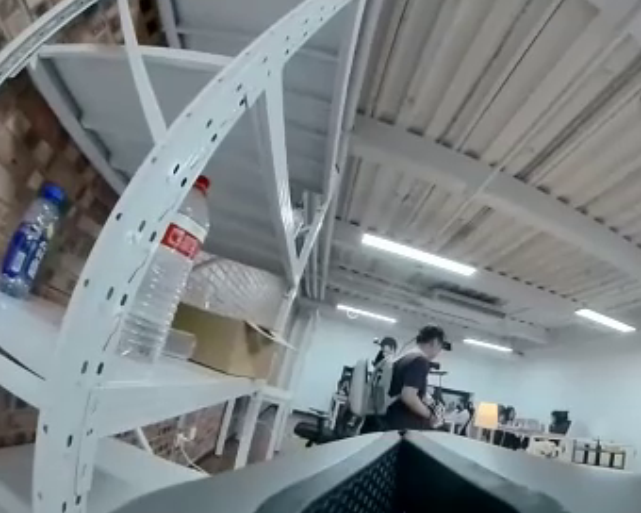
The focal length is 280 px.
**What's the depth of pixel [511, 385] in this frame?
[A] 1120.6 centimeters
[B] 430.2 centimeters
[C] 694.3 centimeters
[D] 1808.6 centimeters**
B

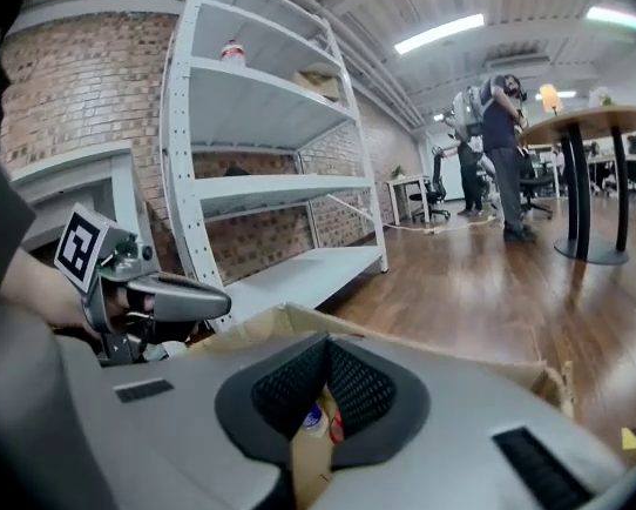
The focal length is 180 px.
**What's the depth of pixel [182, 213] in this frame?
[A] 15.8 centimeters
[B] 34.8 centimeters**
B

